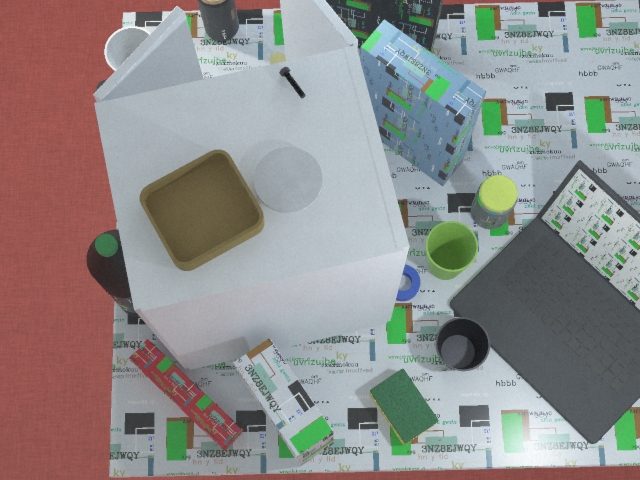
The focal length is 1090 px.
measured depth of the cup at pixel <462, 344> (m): 1.8
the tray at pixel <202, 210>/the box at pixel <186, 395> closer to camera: tray
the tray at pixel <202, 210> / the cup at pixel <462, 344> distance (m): 0.6
